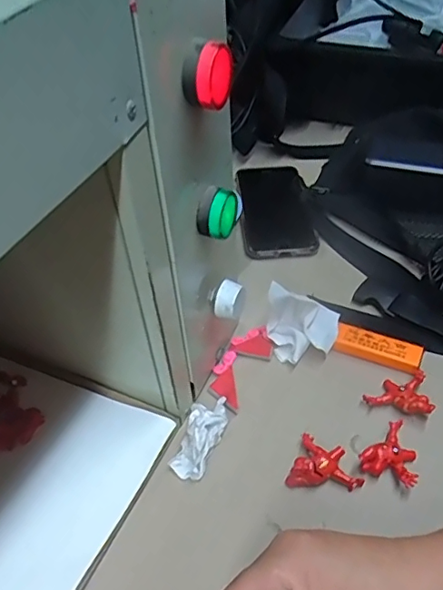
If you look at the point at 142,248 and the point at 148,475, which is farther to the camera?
the point at 148,475

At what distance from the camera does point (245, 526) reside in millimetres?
331

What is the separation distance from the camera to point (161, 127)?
0.826ft

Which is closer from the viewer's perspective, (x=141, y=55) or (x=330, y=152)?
(x=141, y=55)

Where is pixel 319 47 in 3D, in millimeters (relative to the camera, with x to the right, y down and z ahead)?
(110, -276, 627)

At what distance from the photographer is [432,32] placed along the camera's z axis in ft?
2.520

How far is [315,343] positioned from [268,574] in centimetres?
21.3

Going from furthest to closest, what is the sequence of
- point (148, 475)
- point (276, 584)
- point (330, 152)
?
point (330, 152)
point (148, 475)
point (276, 584)

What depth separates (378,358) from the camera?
0.408 m

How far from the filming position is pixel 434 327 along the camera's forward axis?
42.1 centimetres

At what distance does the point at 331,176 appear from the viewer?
579mm

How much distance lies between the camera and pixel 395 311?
44.1 cm

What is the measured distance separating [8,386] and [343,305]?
273 millimetres

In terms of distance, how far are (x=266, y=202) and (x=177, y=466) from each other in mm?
291

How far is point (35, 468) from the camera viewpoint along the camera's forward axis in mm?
349

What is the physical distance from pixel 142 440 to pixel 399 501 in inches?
6.90

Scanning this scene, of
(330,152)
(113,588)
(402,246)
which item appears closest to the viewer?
(113,588)

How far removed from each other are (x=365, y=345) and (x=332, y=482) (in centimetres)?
11.5

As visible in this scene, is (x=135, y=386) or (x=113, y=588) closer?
(x=113, y=588)

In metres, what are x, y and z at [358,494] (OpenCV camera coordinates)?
(0.090, 0.132, 0.341)

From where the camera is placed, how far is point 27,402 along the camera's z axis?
0.382 m

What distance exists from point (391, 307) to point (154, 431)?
0.223 m

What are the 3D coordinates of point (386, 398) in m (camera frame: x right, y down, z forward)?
(0.120, 0.076, 0.380)
